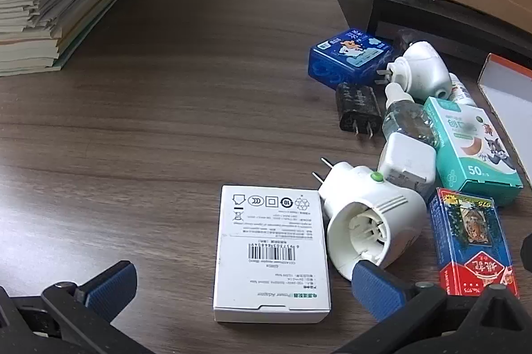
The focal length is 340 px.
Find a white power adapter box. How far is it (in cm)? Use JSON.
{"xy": [273, 276], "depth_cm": 16.5}
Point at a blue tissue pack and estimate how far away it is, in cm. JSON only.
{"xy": [353, 56], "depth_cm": 29.2}
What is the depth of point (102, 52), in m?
0.342
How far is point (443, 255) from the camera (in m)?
0.190
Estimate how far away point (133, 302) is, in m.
0.176
